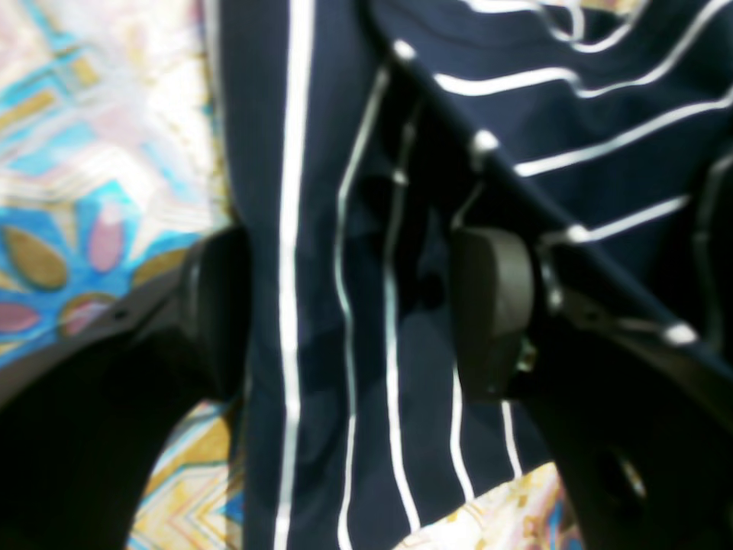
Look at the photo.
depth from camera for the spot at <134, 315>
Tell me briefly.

From the viewpoint of this photo, the spot at <134, 315> is 0.077 meters away.

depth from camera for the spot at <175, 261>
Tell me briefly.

From the viewpoint of this photo, the spot at <175, 261> is 0.123 meters away.

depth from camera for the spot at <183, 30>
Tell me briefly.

From the viewpoint of this photo, the spot at <183, 30> is 0.115 meters away.

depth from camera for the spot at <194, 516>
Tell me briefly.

From the viewpoint of this photo, the spot at <194, 516> is 0.138 meters away.

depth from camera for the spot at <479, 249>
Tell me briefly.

From the viewpoint of this photo, the spot at <479, 249> is 0.088 meters away.

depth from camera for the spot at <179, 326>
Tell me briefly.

From the viewpoint of this photo, the spot at <179, 326> is 0.077 meters away.

